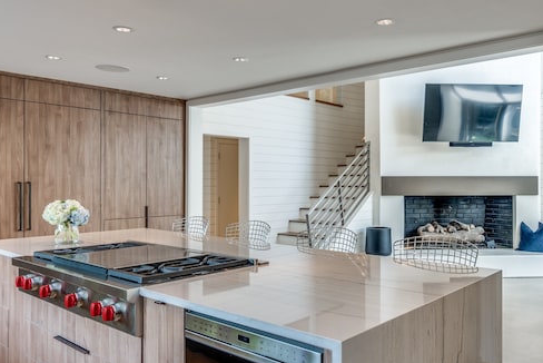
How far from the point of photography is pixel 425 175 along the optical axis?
707 centimetres

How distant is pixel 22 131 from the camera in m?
5.01

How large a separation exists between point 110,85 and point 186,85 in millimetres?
885

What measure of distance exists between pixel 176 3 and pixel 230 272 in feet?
5.78

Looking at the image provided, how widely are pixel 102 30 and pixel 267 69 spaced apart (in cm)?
168

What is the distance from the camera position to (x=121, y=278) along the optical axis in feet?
6.95

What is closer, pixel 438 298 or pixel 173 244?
pixel 438 298

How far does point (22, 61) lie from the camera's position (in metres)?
4.47

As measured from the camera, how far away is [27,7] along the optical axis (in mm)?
3068

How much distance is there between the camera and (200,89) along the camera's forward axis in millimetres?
5796

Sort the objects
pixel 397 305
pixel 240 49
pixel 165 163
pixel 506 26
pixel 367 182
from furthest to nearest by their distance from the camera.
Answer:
pixel 367 182 > pixel 165 163 > pixel 240 49 > pixel 506 26 > pixel 397 305

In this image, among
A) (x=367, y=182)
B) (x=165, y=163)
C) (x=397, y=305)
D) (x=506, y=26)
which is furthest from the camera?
(x=367, y=182)

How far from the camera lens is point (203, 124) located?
264 inches

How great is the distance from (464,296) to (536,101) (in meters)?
6.25

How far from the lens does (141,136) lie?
6051mm

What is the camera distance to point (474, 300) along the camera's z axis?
6.49 ft

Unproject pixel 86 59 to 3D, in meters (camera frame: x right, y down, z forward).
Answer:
(-1.72, -1.13, 4.38)

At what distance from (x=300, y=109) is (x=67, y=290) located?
618cm

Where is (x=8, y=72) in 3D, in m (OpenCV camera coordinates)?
(-2.69, -1.11, 4.87)

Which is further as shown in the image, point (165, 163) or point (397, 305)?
point (165, 163)

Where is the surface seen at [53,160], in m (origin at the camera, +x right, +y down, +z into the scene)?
(-2.41, -0.23, 5.25)

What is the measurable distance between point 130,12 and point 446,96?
16.9ft
